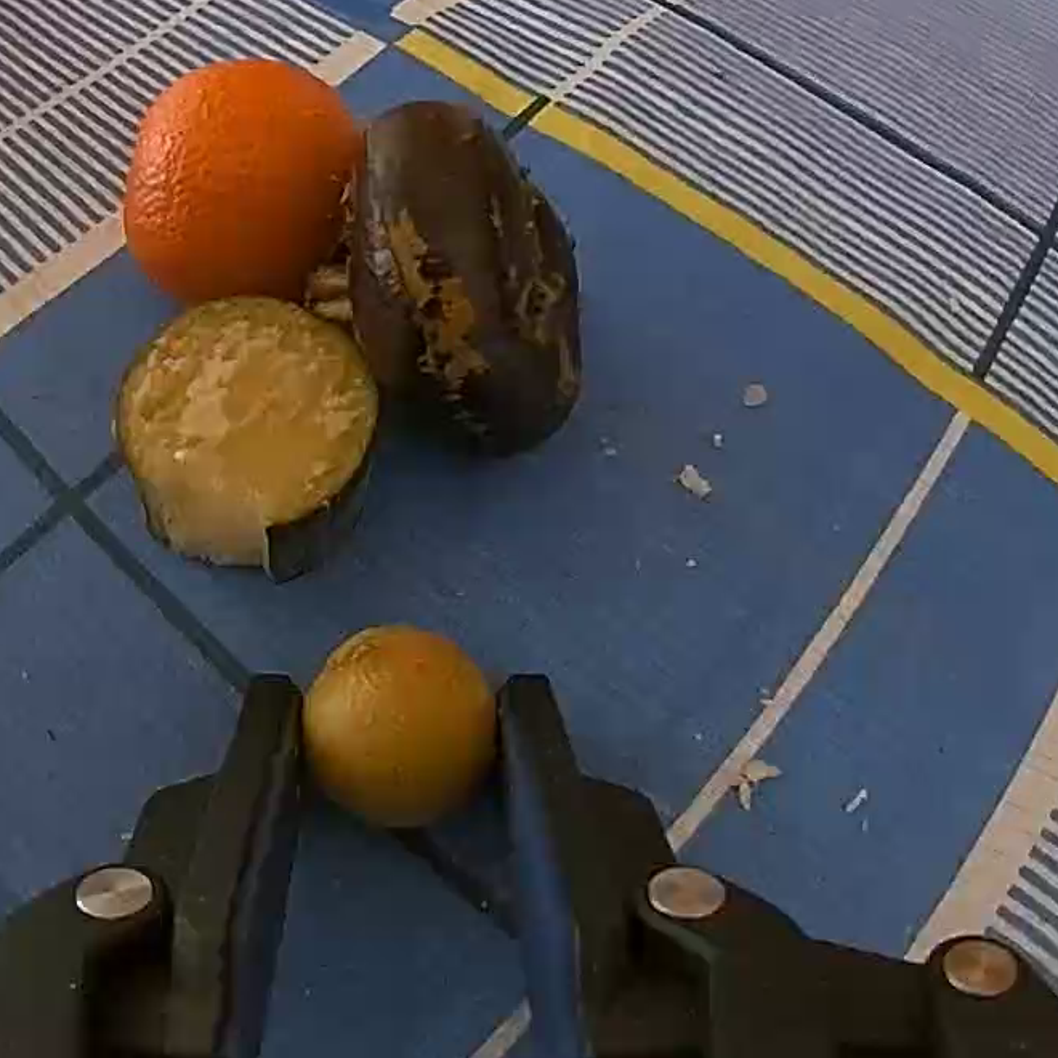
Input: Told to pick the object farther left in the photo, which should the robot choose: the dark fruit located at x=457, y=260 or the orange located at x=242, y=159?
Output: The orange.
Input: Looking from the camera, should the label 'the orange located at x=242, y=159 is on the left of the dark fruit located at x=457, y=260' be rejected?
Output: No.
